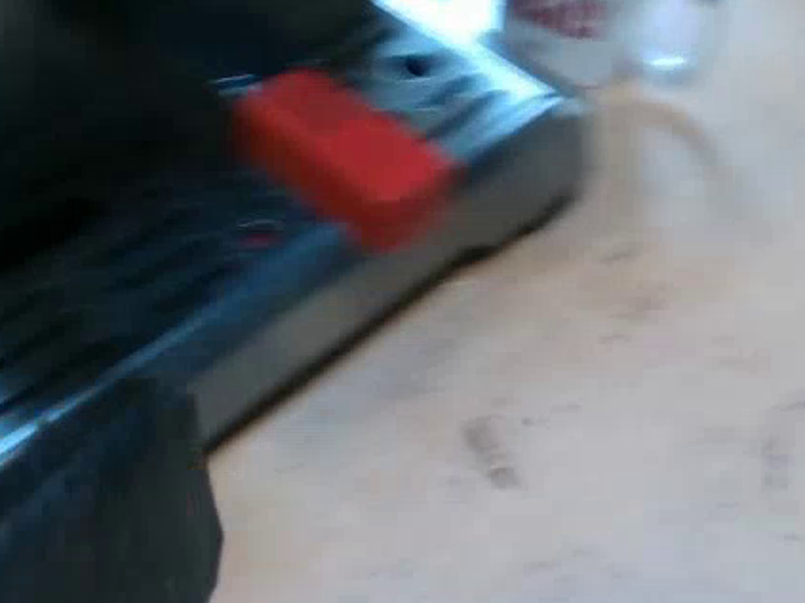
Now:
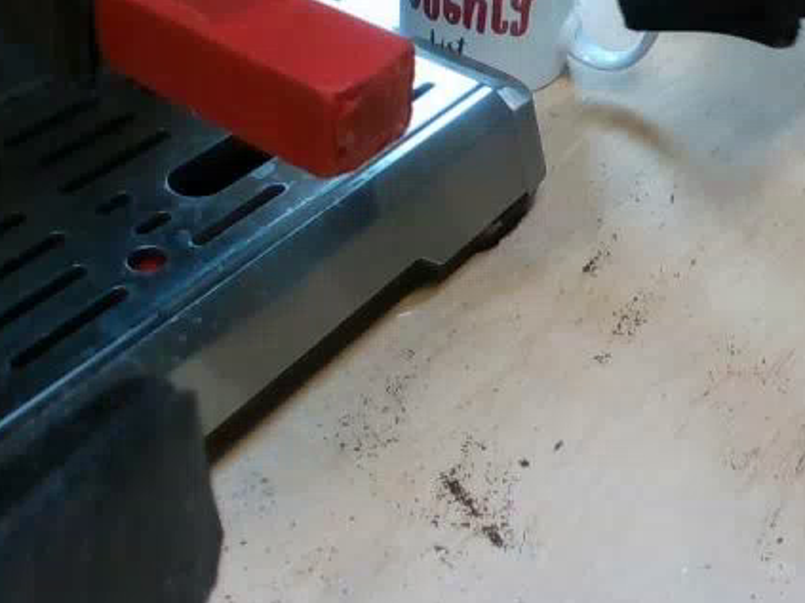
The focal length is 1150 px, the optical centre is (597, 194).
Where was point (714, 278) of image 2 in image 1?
[722, 275]
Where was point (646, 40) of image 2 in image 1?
[702, 52]
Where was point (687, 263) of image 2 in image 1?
[702, 259]
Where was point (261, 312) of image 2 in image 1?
[339, 282]
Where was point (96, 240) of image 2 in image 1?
[218, 214]
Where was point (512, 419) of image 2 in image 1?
[533, 381]
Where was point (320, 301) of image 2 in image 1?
[387, 273]
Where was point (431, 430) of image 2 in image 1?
[466, 384]
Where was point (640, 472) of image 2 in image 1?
[629, 436]
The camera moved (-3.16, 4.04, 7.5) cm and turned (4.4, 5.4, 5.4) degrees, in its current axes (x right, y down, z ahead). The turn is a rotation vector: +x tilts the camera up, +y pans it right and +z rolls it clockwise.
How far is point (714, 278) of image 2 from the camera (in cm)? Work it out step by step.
Same point in image 1: (722, 275)
Lens distortion: small
With the camera's turn undone = (722, 275) rotated by (-4.4, -5.4, -5.4) degrees = (625, 356)
Parallax in x = 625 - 714 = -89 px
Pixels from centre = 625 - 597 = 28 px
Depth = (focal length · move right - pixels from centre · move ahead) / parallax = (1150 · (-3.16) - 28 · 7.5) / (-89) = (-3634 - 210) / (-89) = -3844 / (-89) = 43.2 cm
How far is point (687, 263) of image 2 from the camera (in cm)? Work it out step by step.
Same point in image 1: (702, 259)
Lens distortion: small
With the camera's turn undone = (702, 259) rotated by (-4.4, -5.4, -5.4) degrees = (604, 342)
Parallax in x = 604 - 687 = -83 px
Pixels from centre = 604 - 597 = 7 px
Depth = (focal length · move right - pixels from centre · move ahead) / parallax = (1150 · (-3.16) - 7 · 7.5) / (-83) = (-3634 - 52.5) / (-83) = -3686.5 / (-83) = 44.4 cm
